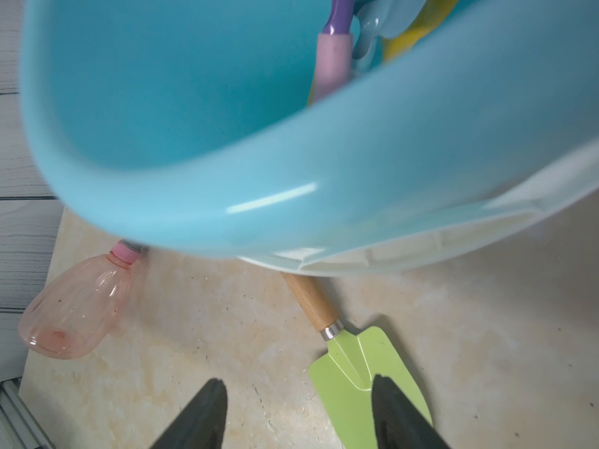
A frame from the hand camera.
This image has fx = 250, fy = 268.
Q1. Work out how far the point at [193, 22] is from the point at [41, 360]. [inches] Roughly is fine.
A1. 24

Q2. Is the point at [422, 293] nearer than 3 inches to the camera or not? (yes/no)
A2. no

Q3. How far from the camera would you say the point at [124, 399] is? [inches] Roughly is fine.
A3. 12

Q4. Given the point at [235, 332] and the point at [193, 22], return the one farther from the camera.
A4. point at [235, 332]

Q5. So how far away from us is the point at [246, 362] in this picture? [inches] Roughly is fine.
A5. 9

